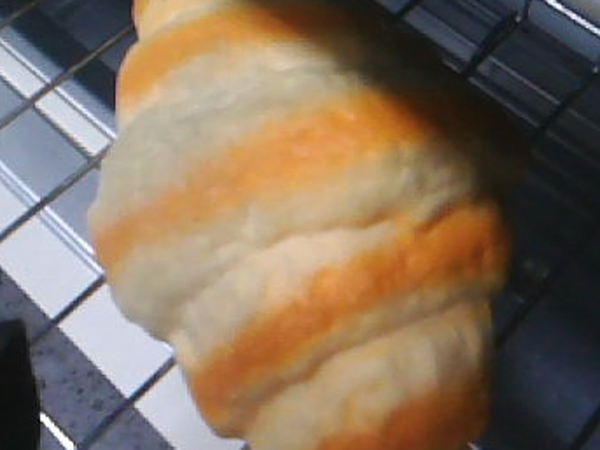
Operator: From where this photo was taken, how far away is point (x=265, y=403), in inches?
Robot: Its depth is about 5.9 inches.
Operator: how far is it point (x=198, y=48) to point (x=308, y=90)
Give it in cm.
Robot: roughly 2.5 centimetres
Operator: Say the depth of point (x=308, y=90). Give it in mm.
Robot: About 145 millimetres.
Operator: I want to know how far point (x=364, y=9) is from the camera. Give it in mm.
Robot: Depth: 163 millimetres.
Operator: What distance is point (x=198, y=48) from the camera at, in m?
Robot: The depth is 0.156 metres.
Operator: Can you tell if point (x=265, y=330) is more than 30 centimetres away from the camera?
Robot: No.
